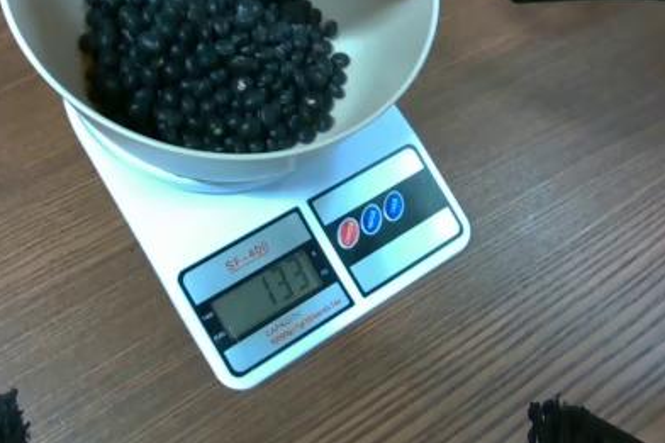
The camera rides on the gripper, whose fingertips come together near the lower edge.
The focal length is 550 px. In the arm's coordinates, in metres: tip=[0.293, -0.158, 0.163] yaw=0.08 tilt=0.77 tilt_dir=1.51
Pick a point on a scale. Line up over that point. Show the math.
Scale: pixel (409, 250)
Going straight down, the gripper lands at: (242, 414)
Error right in the picture ≈ 0.081 m
Error up in the picture ≈ 0.081 m
Picture right, in the arm's axes = (cos(yaw), sin(yaw)) = (cos(0.08), sin(0.08)) = (0.997, 0.080)
Picture up, in the arm's axes = (-sin(yaw), cos(yaw)) = (-0.080, 0.997)
Move = error right × picture right + error up × picture up = 0.081 × (0.997, 0.080) + 0.081 × (-0.080, 0.997) = (0.074, 0.087) m
Goal = tip + move = (0.293, -0.158) + (0.074, 0.087) = (0.367, -0.071) m
Distance to move = √(0.074² + 0.087²) = 0.114 m
Lined up already (within 0.02 m)? 0.114 ≥ 0.02, so no
